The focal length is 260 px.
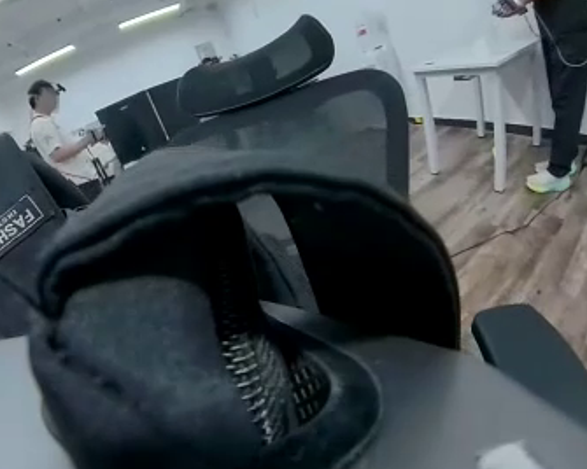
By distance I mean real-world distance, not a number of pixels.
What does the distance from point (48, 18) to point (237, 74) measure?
205.43 inches

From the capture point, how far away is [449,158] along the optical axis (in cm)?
202.4

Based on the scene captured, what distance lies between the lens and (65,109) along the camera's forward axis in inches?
141.06

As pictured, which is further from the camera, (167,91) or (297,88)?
(167,91)

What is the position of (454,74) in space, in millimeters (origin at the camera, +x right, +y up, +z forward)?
(981, 830, 1303)

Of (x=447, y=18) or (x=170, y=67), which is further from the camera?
(x=170, y=67)

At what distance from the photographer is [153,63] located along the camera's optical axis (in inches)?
159.11

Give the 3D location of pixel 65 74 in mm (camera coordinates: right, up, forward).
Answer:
(-4424, 3004, 3285)

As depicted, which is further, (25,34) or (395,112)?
(25,34)

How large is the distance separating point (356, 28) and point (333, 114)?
9.811ft

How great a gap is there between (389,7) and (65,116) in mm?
5861

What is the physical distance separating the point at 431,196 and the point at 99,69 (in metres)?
5.80

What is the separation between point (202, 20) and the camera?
4198mm

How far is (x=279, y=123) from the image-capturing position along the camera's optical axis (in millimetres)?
517

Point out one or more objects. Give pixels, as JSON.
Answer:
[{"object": "sewn label", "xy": [0, 231]}, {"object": "white table", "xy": [479, 70]}]

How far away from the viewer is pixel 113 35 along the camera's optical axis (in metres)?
3.38

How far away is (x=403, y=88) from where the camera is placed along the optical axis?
8.593 ft

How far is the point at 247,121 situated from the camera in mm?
533
